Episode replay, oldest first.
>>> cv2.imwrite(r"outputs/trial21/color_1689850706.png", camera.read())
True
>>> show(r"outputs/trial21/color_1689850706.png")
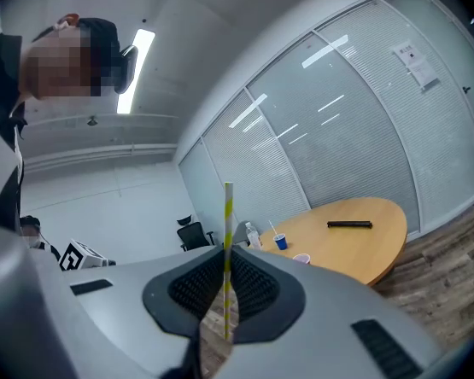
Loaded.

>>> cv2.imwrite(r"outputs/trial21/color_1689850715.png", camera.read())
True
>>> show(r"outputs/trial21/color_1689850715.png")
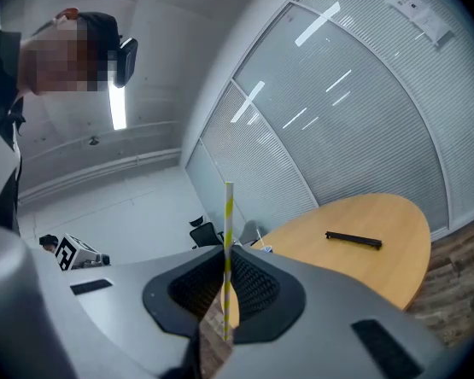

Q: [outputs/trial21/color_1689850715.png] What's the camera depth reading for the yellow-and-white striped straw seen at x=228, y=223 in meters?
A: 0.10 meters
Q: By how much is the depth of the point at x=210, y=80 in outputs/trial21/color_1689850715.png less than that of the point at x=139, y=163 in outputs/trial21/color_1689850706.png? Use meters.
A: 0.98 meters
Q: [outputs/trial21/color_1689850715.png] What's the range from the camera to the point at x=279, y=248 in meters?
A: 0.74 meters
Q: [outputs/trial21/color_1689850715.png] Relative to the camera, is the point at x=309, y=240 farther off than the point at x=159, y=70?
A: no
